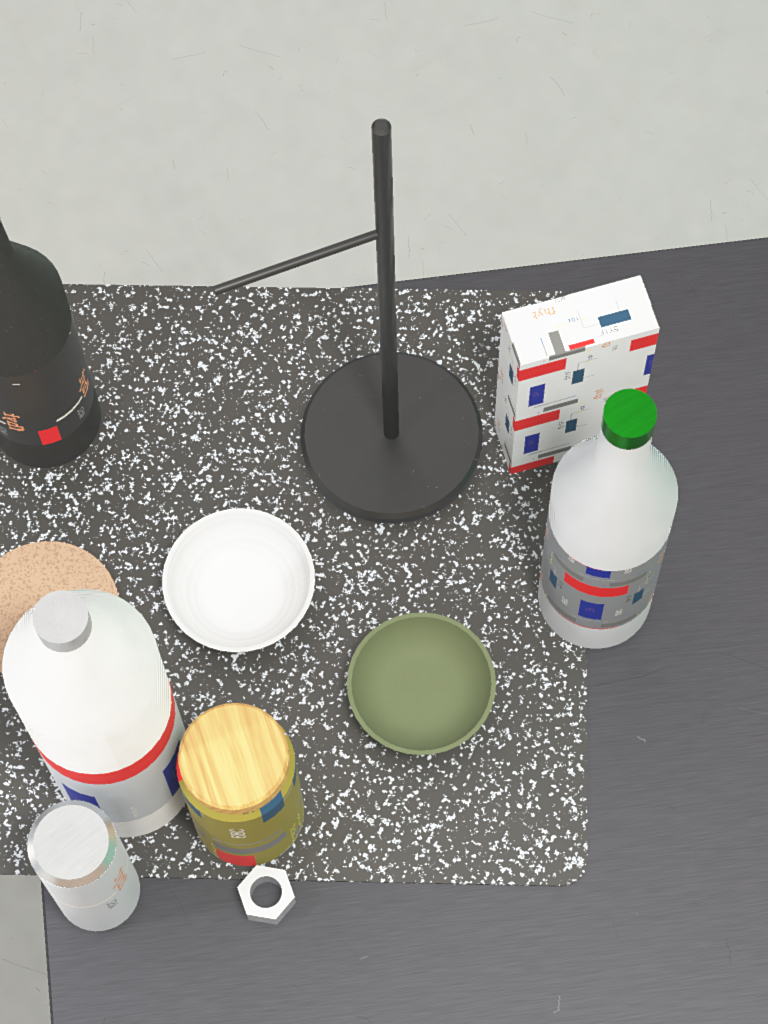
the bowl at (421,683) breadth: 0.10 m.
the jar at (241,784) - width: 0.07 m.
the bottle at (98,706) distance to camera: 1.32 m.
